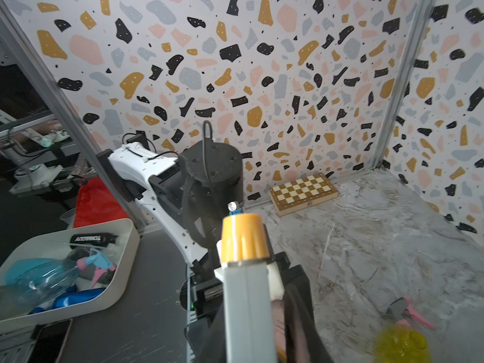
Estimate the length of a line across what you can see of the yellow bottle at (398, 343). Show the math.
True span ≈ 9.8 cm
Edges: (375, 343), (426, 343)
Span in pixels = 426 - 375 = 51 px
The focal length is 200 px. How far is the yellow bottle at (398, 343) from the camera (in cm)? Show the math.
Distance = focal length × true span / span in pixels = 200 × 9.8 / 51 = 38.4 cm
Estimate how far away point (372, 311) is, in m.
0.50
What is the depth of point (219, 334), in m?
0.07
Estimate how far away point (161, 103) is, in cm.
57.7
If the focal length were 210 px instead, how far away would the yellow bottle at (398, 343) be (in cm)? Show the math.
Distance = focal length × true span / span in pixels = 210 × 9.8 / 51 = 40.4 cm
